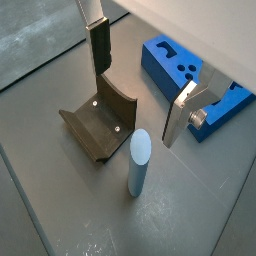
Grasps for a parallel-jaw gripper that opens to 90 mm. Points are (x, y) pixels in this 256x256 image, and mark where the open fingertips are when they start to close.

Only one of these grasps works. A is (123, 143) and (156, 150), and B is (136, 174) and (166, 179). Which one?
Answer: A

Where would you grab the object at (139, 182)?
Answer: [[121, 158], [154, 160]]

